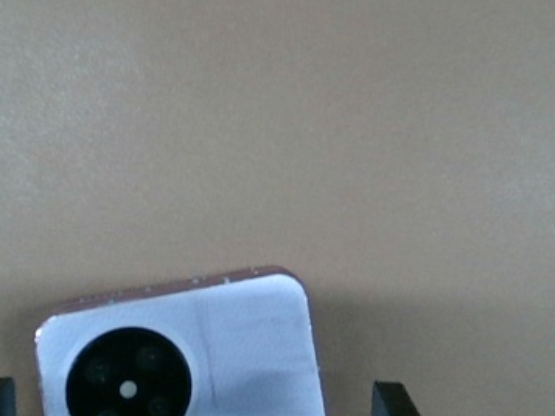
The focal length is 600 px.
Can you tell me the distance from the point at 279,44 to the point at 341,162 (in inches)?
1.63

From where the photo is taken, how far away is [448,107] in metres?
0.198

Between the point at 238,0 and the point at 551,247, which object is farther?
the point at 551,247

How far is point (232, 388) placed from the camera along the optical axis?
5.73 inches

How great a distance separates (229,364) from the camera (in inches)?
5.73

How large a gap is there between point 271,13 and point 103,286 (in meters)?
0.097

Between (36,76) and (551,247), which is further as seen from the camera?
(551,247)

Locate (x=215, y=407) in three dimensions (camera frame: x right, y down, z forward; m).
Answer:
(-0.015, 0.047, 0.145)

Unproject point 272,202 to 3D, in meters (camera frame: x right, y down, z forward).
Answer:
(-0.002, -0.002, 0.183)

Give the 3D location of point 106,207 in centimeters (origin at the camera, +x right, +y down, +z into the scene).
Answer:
(-5.0, 0.0, 17.2)

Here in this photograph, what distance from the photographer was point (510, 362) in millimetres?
201

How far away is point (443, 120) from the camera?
7.76 inches

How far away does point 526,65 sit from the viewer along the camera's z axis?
204 millimetres

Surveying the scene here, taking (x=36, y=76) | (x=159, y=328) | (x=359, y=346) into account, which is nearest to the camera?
(x=159, y=328)

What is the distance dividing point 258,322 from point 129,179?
59mm

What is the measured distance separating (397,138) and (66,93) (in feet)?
0.337

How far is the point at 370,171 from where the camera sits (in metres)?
0.191

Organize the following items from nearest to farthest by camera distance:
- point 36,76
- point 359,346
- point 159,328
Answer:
point 159,328 < point 36,76 < point 359,346

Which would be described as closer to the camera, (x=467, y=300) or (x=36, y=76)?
(x=36, y=76)

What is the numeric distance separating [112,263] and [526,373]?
0.135 m

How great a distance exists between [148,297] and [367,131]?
0.288 feet

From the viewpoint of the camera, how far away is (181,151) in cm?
17.7

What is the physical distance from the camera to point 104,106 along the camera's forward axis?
0.172m
